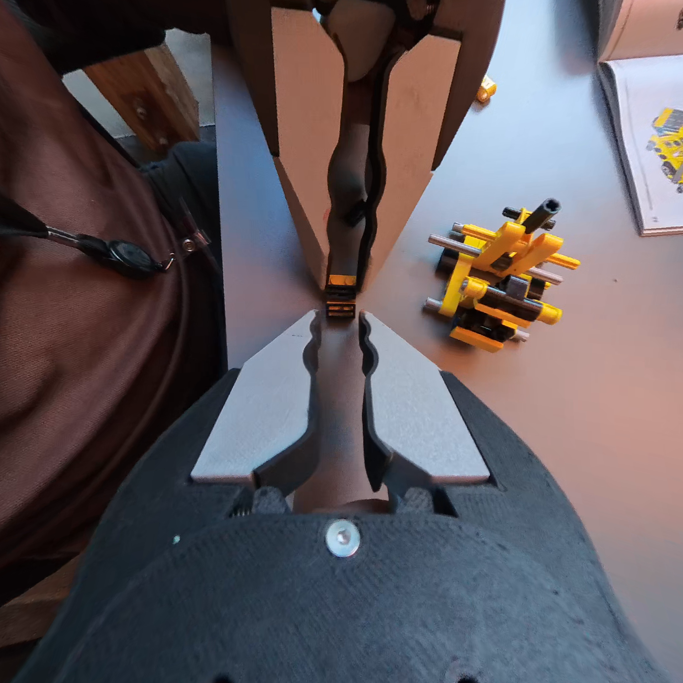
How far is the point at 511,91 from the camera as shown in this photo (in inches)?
7.25

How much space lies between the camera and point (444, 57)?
0.10 meters

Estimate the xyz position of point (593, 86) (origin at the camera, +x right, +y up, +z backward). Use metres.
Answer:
(0.162, 0.163, -0.184)

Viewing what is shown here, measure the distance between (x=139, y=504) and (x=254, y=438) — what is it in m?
0.03

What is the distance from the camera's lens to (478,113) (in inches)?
7.19

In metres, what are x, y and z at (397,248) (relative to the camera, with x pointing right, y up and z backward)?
(0.033, 0.055, -0.168)

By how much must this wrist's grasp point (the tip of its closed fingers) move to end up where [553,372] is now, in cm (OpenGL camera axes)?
(11.5, -3.1, -0.1)

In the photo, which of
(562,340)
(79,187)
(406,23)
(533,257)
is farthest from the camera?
(79,187)

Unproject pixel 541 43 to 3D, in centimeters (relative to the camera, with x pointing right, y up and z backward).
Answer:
(13.3, 19.8, -19.0)

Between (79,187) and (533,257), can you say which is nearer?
(533,257)

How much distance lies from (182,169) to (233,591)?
0.43 m

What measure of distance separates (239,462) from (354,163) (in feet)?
0.59

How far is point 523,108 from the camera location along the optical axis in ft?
0.60

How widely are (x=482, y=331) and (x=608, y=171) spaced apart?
13.7 cm

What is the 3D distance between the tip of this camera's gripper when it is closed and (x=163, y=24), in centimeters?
26.9

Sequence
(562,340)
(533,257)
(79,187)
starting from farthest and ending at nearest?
(79,187), (562,340), (533,257)

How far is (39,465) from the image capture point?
0.16 meters

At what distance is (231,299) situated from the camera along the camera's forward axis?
6.48 inches

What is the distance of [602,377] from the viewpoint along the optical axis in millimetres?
153

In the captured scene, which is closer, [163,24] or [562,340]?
[562,340]

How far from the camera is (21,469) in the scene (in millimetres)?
153

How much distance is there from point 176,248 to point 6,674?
300 mm

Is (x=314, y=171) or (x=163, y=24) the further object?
(x=163, y=24)

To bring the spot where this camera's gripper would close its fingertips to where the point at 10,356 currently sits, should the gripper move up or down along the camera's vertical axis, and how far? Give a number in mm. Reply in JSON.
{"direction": "down", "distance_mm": 22}

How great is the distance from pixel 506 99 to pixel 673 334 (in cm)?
17.1

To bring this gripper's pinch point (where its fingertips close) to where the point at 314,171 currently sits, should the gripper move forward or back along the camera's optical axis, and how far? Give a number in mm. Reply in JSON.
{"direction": "back", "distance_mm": 35}

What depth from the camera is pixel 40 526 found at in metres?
0.19
